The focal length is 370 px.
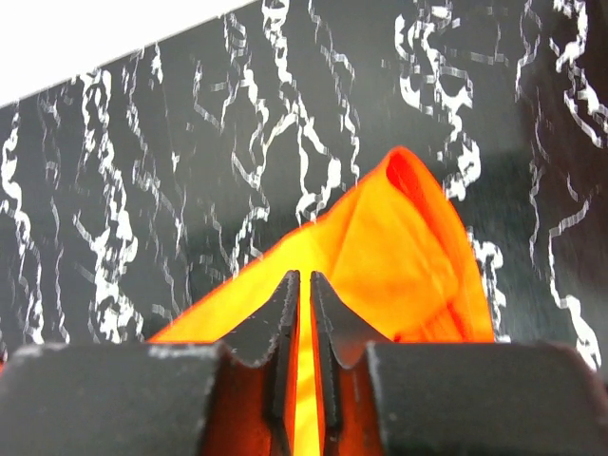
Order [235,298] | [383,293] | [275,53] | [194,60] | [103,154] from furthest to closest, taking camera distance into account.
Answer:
[103,154], [194,60], [275,53], [235,298], [383,293]

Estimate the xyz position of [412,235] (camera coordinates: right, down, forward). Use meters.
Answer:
(0.076, 0.002, 0.270)

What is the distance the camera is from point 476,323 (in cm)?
26.1

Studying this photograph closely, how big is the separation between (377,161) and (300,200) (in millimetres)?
72

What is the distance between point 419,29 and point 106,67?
0.320 meters

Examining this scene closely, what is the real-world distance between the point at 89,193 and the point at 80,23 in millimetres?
160

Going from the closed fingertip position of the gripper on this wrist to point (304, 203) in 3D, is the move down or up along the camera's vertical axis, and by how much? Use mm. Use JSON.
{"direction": "up", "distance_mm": 44}

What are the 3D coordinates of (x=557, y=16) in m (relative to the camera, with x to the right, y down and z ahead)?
(0.186, -0.161, 0.274)

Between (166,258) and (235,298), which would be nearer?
(235,298)

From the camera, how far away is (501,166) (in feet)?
0.910

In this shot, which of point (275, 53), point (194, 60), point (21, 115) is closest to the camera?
point (275, 53)

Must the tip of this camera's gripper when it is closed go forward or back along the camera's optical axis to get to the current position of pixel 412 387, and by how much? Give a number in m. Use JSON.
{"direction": "back", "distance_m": 0.113}

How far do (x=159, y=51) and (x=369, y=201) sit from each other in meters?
0.272

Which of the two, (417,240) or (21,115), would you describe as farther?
(21,115)

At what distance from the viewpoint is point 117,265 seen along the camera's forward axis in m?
0.371

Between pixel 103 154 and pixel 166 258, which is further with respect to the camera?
pixel 103 154

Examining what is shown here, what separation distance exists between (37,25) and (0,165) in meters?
0.186

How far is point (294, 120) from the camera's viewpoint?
32.8 cm

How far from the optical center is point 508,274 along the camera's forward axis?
271mm

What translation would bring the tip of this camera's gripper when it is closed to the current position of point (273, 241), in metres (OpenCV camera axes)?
(-0.028, -0.011, 0.176)

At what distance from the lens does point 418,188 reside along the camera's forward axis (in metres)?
0.277

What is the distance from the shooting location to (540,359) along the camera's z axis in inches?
1.31

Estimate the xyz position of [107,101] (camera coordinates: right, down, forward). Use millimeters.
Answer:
(-212, -139, 390)

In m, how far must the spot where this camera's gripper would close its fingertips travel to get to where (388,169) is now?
0.158

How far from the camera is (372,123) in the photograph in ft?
1.010

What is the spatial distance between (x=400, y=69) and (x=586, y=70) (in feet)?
0.434

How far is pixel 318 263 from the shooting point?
0.952 ft
